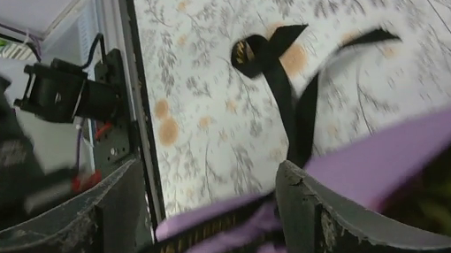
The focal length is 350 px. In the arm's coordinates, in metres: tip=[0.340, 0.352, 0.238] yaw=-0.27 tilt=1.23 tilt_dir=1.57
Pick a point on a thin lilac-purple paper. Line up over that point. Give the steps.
Thin lilac-purple paper: pixel (390, 157)
Spot straight below the gripper: (353, 193)
Gap right in the picture ≈ 0.051 m
Gap up in the picture ≈ 0.016 m
Picture right, in the arm's axes = (cos(yaw), sin(yaw)) = (cos(-0.27), sin(-0.27)) = (0.964, -0.267)
Picture up, in the arm's axes = (-sin(yaw), cos(yaw)) = (0.267, 0.964)
Move = gap right × picture right + gap up × picture up = 0.051 × (0.964, -0.267) + 0.016 × (0.267, 0.964) = (0.053, 0.002) m
New position = tip + move = (0.340, 0.352) + (0.053, 0.002) = (0.393, 0.354) m
Distance to move = √(0.053² + 0.002²) = 0.053 m
Already lined up (within 0.02 m)? 0.053 ≥ 0.02, so no
